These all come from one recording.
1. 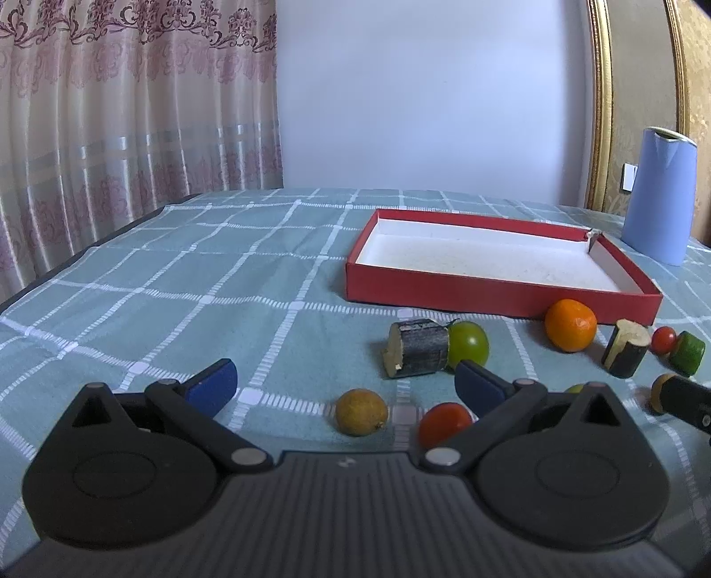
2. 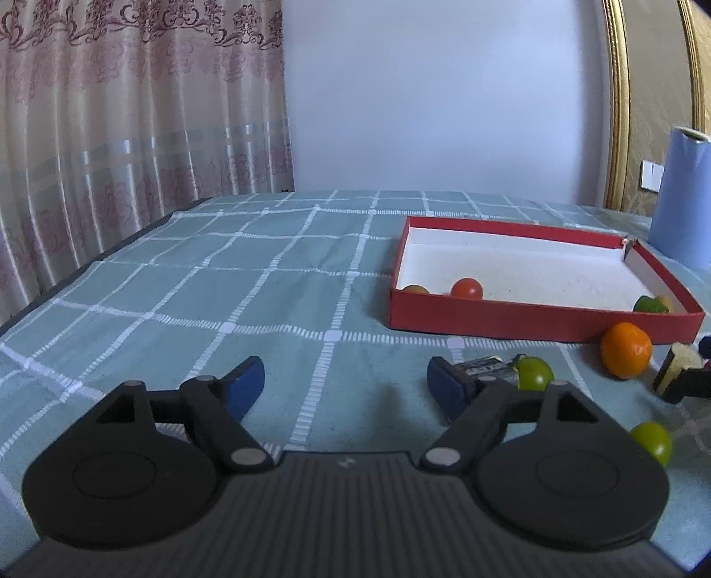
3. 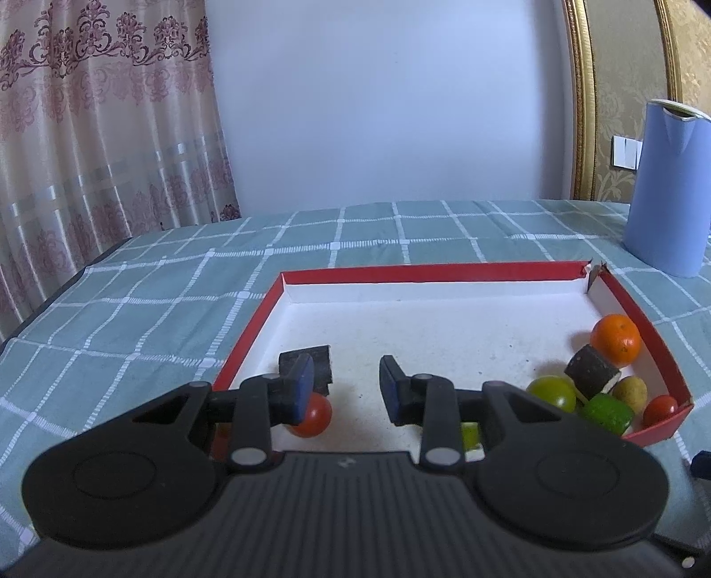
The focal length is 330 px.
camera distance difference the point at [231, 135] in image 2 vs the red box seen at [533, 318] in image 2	87 centimetres
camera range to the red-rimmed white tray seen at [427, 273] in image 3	30 centimetres
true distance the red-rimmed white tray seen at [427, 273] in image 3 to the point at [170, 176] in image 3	106 centimetres
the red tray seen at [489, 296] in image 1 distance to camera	25 centimetres
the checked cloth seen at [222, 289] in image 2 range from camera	31 centimetres
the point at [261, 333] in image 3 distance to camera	26 centimetres
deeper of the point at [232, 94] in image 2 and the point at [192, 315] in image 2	the point at [232, 94] in image 2
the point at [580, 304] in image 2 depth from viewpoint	26 centimetres
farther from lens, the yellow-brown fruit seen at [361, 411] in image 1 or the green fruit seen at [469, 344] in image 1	the green fruit
